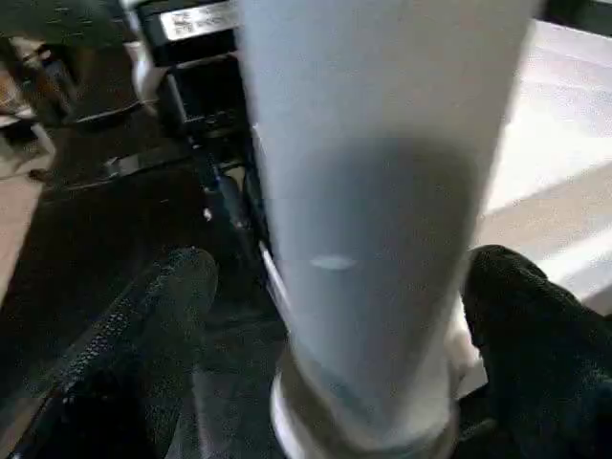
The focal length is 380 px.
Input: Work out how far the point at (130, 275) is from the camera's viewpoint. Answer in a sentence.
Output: Looking through the camera, the point at (130, 275) is about 252 mm away.
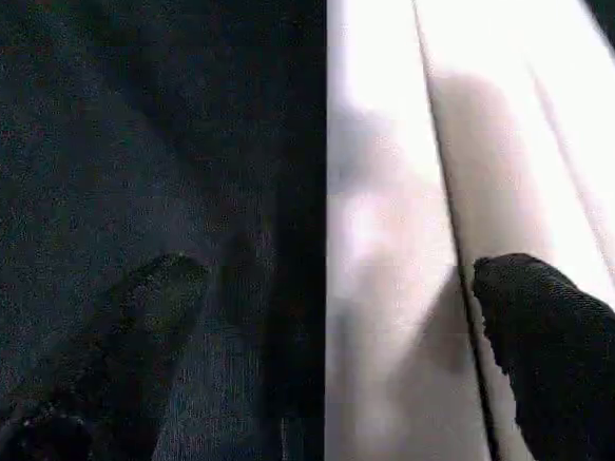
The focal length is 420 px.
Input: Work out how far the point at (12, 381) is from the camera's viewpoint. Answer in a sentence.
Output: Looking through the camera, the point at (12, 381) is about 140 mm away.
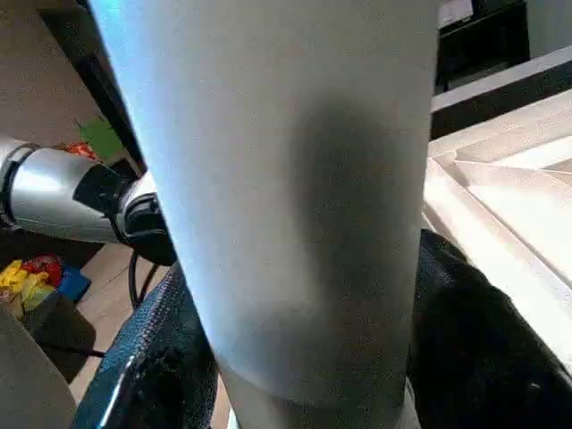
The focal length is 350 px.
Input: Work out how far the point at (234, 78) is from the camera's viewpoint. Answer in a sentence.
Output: Looking through the camera, the point at (234, 78) is about 40 mm away.
